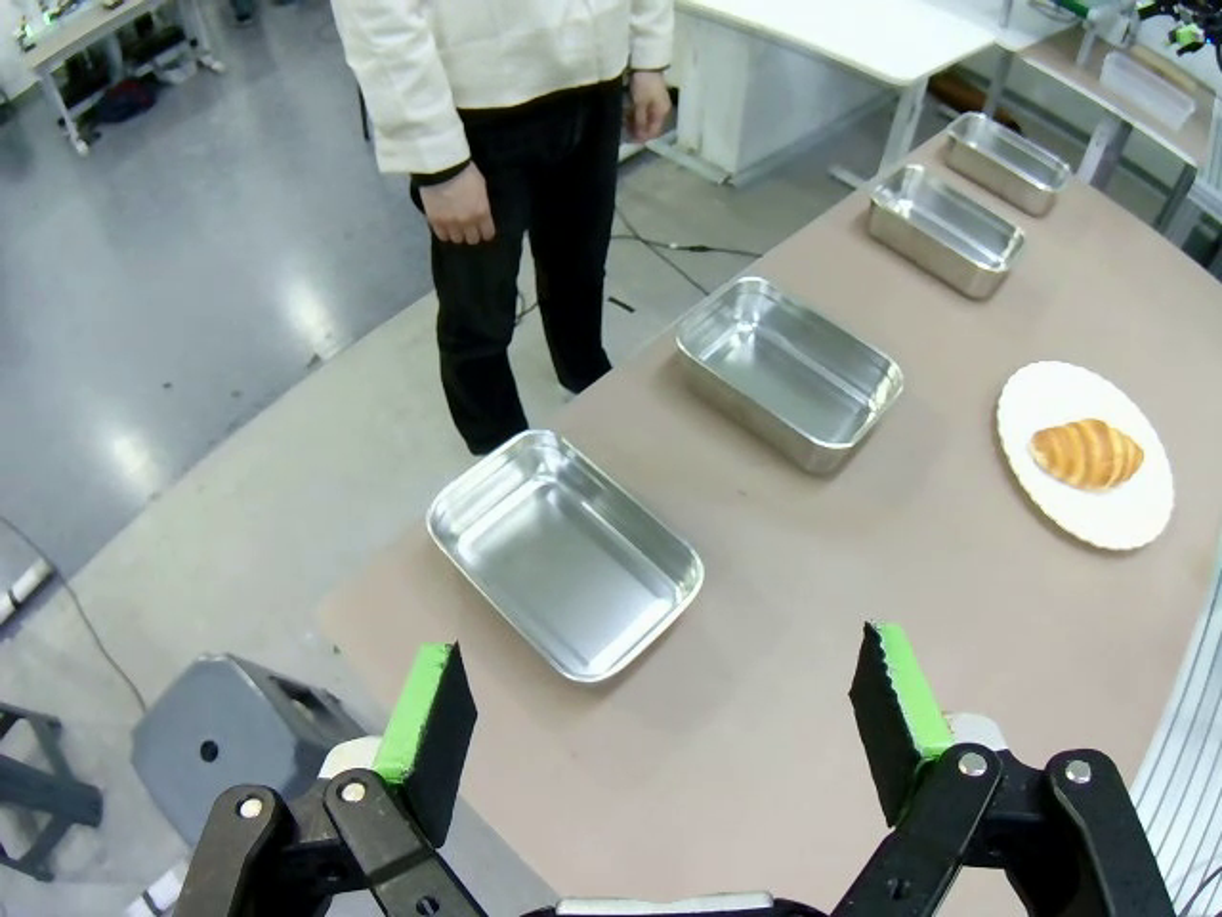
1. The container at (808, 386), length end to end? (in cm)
around 19.1 centimetres
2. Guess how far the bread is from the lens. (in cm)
around 54.3 centimetres
